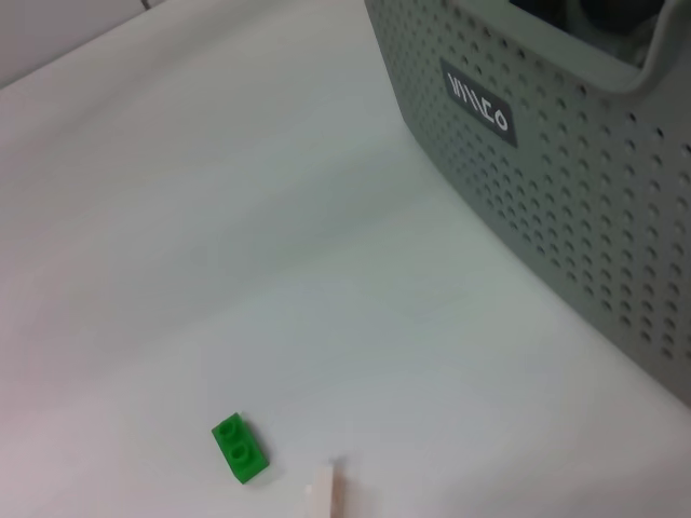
the green block maximum length	3.3 cm.
depth to the green block	31.5 cm.
